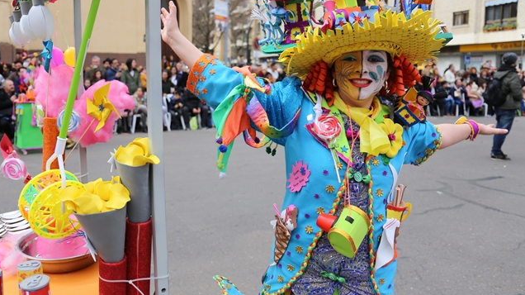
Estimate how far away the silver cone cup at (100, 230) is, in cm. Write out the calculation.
Edges: (108, 211), (108, 263)
Real size ≈ 18.4 cm
Apparent size = 263 − 211 = 52 px
Focal length ≈ 440 px
Distance = focal length × real size ÷ apparent size = 440 × 18.4 ÷ 52 = 155.7 cm
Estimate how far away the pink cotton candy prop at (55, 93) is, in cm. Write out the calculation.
Edges: (62, 63), (49, 117)
Real size ≈ 26.6 cm
Apparent size = √((62 − 49)² + (117 − 63)²) = 56 px
Distance = focal length × real size ÷ apparent size = 440 × 26.6 ÷ 56 = 209.0 cm
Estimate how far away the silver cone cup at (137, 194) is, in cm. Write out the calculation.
Edges: (132, 166), (134, 223)
Real size ≈ 21.3 cm
Apparent size = √((134 − 132)² + (223 − 166)²) = 57 px
Distance = focal length × real size ÷ apparent size = 440 × 21.3 ÷ 57 = 164.4 cm
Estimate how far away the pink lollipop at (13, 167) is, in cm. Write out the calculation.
Edges: (0, 170), (27, 170)
Real size ≈ 14.0 cm
Apparent size = 27 − 0 = 27 px
Distance = focal length × real size ÷ apparent size = 440 × 14.0 ÷ 27 = 228.1 cm
